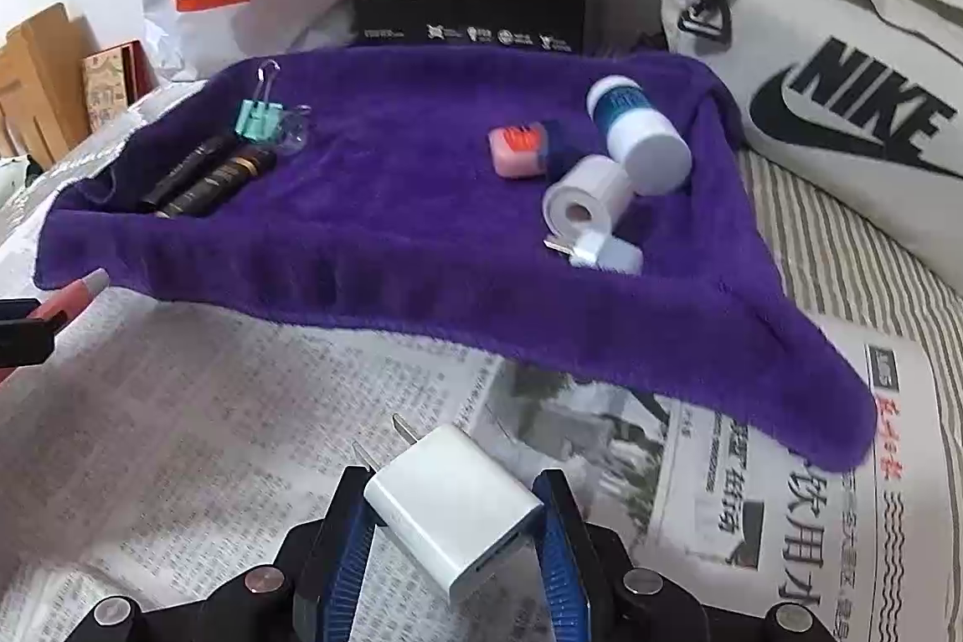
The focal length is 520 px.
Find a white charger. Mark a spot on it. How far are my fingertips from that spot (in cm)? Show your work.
Where the fingertips would meet: at (458, 494), depth ~ 12.9 cm
White charger: at (445, 501), depth ~ 10.1 cm
Forward = object depth - fingertip depth = 10.1 - 12.9 = -2.8 cm
Right of the fingertips ~ -0.3 cm
Down from the fingertips ~ -0.6 cm
Total distance = sqrt(forward**2 + right**2 + down**2) = sqrt((-2.8)**2 + (-0.3)**2 + (-0.6)**2) = 2.9 cm
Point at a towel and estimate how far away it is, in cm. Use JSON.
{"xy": [404, 127], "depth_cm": 28.5}
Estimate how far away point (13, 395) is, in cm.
17.7
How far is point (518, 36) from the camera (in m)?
0.364
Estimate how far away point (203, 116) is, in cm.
29.4
